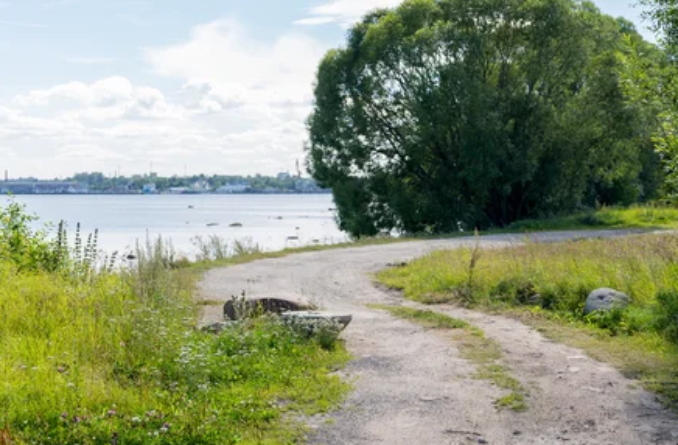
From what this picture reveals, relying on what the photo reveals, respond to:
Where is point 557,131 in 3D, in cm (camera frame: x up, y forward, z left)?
(428, 3689, -1027)

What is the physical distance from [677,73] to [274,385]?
6762 millimetres

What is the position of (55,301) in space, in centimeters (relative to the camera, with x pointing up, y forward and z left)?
(-104, 1050, 375)

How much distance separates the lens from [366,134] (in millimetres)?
38137

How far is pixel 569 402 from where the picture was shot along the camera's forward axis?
8300mm

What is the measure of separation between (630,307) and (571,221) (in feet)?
70.5

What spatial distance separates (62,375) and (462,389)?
13.7ft

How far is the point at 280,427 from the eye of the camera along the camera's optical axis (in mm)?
7444

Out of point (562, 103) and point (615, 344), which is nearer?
point (615, 344)

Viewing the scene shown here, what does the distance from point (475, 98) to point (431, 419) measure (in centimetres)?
2913

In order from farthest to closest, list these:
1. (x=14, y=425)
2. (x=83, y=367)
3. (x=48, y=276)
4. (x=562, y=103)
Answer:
(x=562, y=103) → (x=48, y=276) → (x=83, y=367) → (x=14, y=425)

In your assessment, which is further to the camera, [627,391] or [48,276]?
[48,276]

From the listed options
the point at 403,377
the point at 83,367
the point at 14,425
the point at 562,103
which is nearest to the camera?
the point at 14,425

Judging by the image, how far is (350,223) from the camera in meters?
39.9

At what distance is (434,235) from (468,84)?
28.8 ft

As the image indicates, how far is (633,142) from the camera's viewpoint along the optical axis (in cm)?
3652

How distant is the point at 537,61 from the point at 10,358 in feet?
108

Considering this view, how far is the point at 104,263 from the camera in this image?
13.5m

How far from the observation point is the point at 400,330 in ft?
40.2

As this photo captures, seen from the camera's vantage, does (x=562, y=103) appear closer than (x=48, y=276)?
No

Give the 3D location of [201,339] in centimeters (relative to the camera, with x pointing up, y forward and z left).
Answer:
(-145, 979, 170)

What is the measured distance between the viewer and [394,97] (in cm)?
3790

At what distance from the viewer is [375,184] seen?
127 ft
